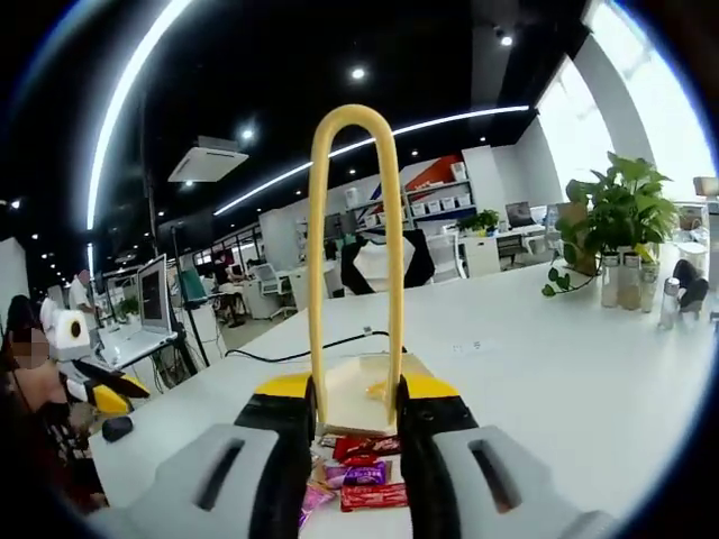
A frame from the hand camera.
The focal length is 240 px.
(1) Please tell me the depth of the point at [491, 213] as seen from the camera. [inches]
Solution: It's roughly 102.4 inches from the lens.
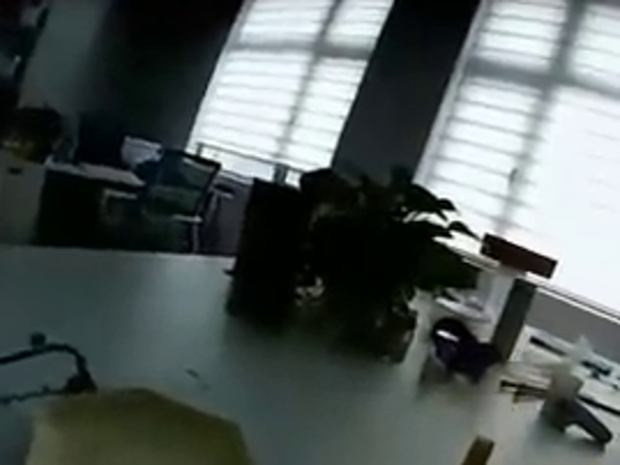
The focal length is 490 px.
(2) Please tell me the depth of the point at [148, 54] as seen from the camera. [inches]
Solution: It's roughly 189.2 inches from the lens.
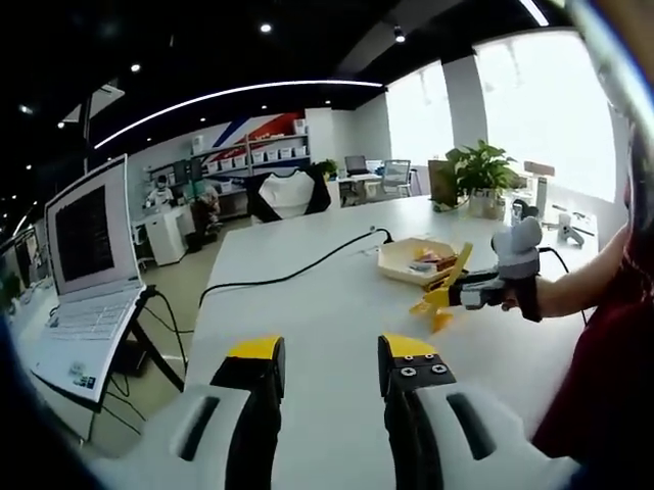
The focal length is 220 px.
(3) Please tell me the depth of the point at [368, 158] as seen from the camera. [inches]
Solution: It's roughly 188.5 inches from the lens.
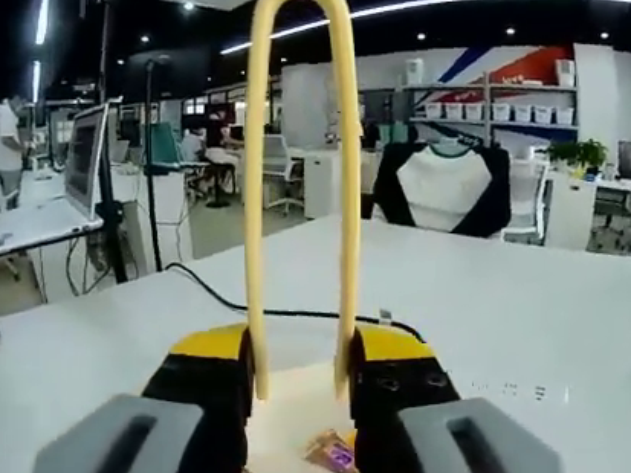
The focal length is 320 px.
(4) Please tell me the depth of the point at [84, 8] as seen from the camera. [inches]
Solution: It's roughly 12.3 inches from the lens.
